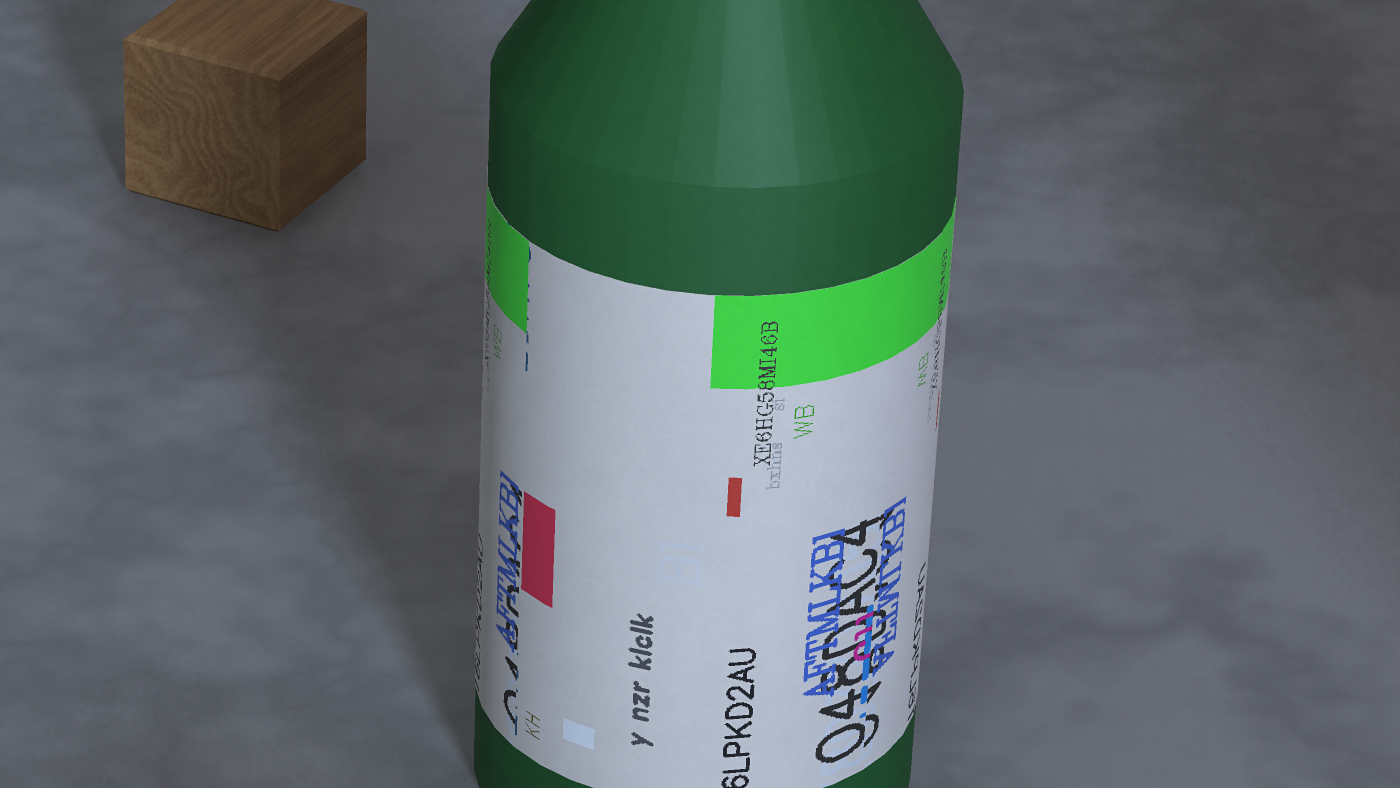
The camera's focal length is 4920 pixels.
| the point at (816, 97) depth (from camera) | 65 centimeters |
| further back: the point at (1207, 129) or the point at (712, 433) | the point at (1207, 129) |
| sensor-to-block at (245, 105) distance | 86 centimeters |
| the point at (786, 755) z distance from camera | 70 centimeters |
